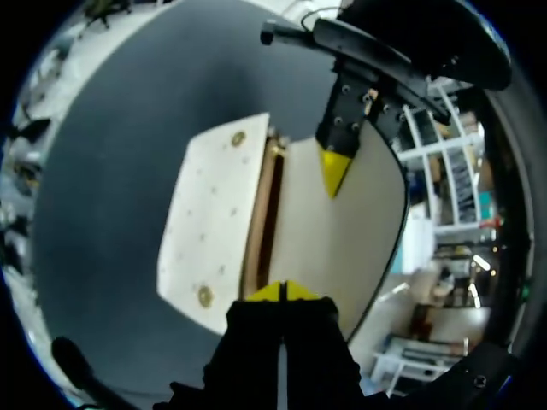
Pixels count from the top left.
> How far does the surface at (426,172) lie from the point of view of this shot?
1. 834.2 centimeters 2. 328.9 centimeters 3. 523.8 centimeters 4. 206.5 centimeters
4. 206.5 centimeters
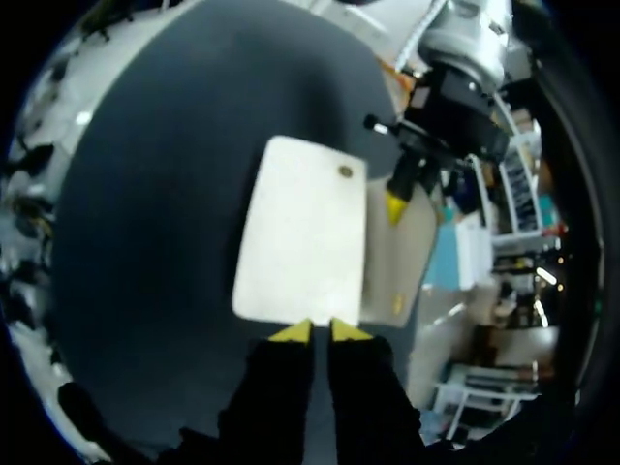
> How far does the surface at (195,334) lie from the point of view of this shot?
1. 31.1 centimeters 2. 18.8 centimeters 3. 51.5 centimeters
2. 18.8 centimeters
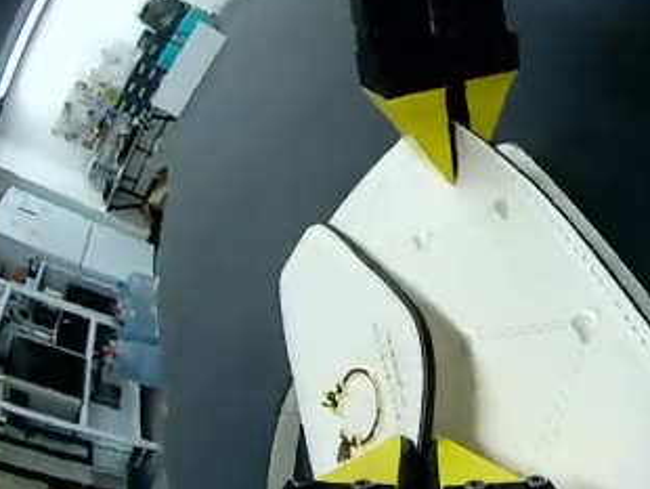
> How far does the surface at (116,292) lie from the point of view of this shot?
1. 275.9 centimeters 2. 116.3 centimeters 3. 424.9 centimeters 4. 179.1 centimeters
3. 424.9 centimeters
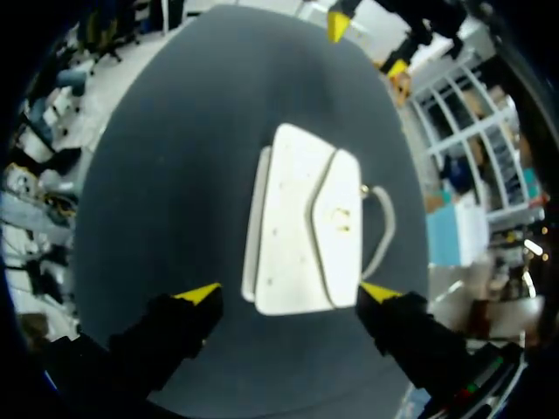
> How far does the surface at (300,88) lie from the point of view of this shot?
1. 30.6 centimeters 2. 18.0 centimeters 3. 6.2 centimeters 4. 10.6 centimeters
1. 30.6 centimeters
